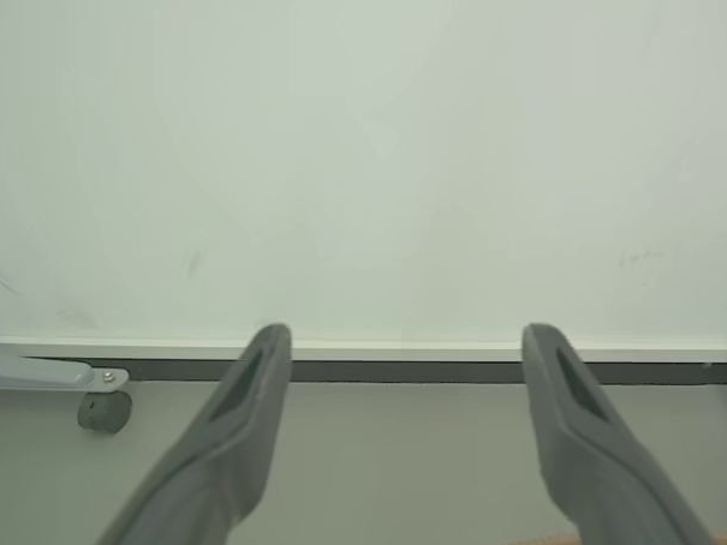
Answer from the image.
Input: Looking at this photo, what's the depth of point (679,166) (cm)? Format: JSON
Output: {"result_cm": 66.4}
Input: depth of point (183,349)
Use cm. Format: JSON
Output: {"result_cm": 80.2}
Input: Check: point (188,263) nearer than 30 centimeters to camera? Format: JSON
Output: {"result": false}
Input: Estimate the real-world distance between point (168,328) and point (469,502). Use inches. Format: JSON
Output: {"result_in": 17.9}
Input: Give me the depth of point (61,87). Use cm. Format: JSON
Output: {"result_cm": 66.2}
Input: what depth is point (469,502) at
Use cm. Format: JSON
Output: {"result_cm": 65.2}
